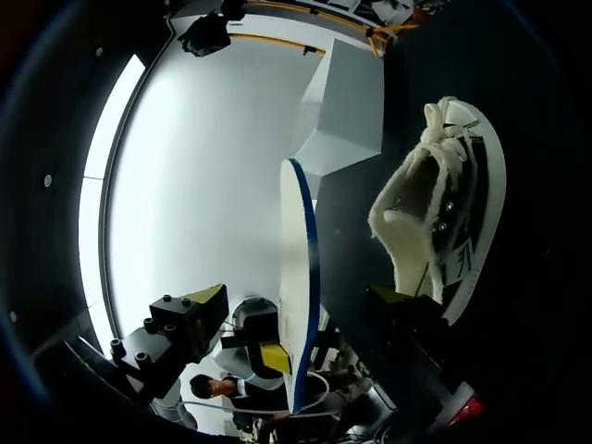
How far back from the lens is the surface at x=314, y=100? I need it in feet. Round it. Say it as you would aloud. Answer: two feet
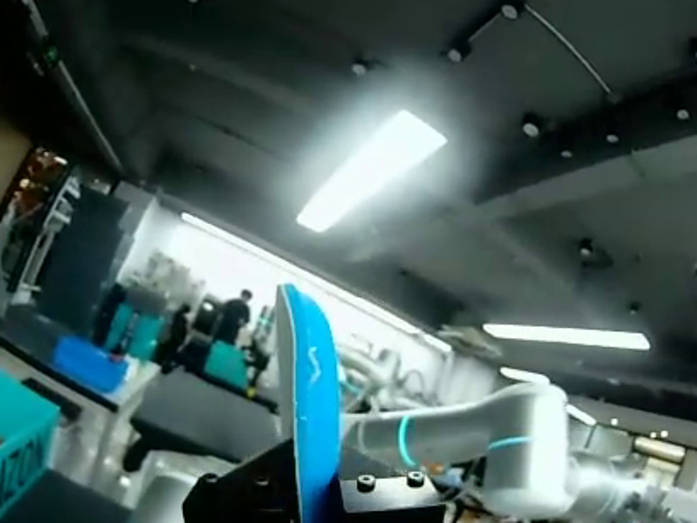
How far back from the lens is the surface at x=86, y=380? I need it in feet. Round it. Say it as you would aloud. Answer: four feet
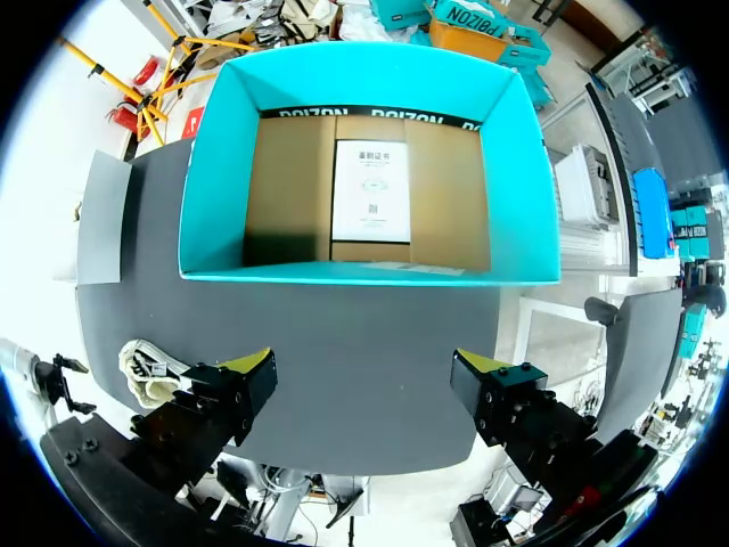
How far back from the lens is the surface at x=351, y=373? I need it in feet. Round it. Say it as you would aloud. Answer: one foot
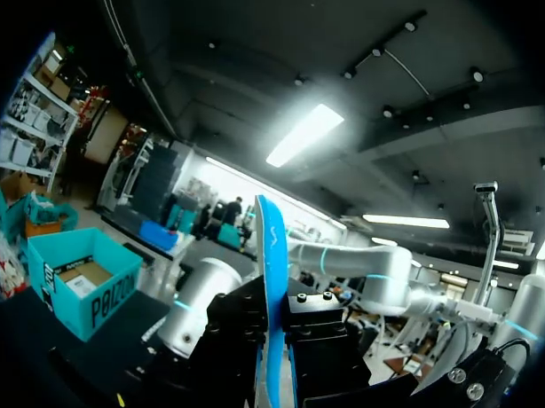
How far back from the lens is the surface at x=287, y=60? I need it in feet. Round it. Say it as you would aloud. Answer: six feet
